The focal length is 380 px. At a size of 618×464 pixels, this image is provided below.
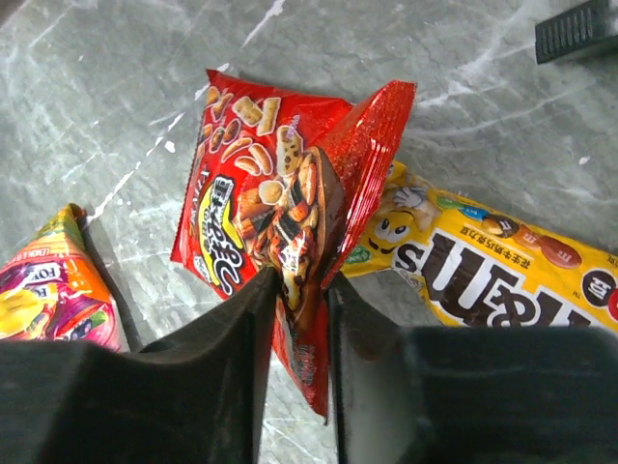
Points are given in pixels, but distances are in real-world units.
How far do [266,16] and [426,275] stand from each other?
155 millimetres

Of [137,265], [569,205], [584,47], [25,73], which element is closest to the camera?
[584,47]

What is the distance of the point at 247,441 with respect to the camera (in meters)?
0.082

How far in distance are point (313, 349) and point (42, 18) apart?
1.044 ft

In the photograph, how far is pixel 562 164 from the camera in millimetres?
147

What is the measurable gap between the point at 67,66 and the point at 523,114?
29.8 centimetres

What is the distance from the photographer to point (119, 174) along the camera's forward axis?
0.846ft

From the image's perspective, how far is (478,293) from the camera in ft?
0.439

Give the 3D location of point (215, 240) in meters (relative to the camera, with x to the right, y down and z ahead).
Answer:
(-0.044, 0.005, 0.165)

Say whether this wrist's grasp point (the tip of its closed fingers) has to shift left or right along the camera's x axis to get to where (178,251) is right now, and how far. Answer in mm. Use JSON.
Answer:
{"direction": "left", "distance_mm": 72}

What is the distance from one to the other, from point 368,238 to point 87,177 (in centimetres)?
22.7

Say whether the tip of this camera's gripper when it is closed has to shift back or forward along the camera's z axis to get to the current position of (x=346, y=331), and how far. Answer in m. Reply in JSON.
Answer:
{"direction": "back", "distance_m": 0.063}

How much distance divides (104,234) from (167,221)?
2.53 inches

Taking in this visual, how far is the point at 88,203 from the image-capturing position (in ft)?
0.905

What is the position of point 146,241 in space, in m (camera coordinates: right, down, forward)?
(-0.114, 0.008, 0.253)

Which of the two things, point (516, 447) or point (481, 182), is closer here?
point (516, 447)

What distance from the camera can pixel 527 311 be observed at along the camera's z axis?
0.423 feet

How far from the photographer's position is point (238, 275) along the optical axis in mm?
160

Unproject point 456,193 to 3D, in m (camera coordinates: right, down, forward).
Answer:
(0.061, -0.015, 0.165)

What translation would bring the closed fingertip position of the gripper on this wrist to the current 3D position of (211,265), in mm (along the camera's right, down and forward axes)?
(-44, -1, 22)

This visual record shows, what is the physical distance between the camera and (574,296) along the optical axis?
0.128 meters

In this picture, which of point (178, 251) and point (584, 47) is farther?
point (178, 251)

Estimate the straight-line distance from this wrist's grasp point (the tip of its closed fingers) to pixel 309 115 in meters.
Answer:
0.063

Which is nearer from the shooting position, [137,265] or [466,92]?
[466,92]

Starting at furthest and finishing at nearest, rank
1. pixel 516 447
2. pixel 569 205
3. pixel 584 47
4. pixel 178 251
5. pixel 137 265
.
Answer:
pixel 137 265, pixel 178 251, pixel 569 205, pixel 584 47, pixel 516 447

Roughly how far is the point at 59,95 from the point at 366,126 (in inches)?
10.70

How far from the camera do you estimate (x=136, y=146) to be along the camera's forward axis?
248 mm
